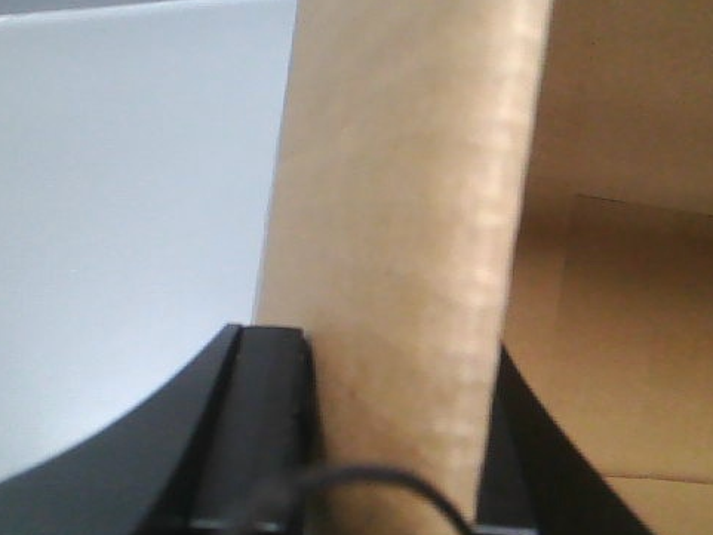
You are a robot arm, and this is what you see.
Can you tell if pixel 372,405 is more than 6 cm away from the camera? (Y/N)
Y
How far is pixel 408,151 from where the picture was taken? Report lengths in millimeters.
87 mm from the camera.
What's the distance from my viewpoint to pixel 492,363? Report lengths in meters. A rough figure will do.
0.07 m or so.
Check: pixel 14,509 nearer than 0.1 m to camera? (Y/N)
Y
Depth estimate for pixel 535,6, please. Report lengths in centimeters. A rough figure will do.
About 7 cm from the camera.
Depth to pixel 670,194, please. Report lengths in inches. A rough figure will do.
Estimated at 14 in.
